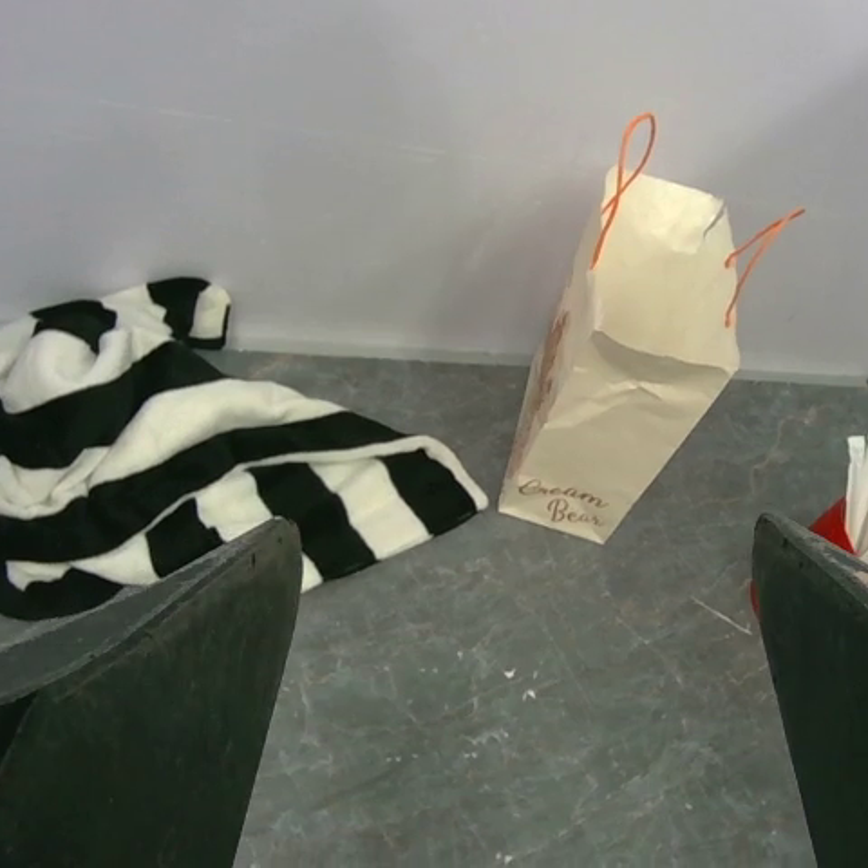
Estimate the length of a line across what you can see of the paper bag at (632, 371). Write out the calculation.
Real size ≈ 33.6 cm
Endpoints: (569, 532), (703, 193)
Apparent size = √((703 − 569)² + (532 − 193)²) = 365 px
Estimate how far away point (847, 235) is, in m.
0.870
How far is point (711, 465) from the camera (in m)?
0.892
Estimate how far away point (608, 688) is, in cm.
69.2
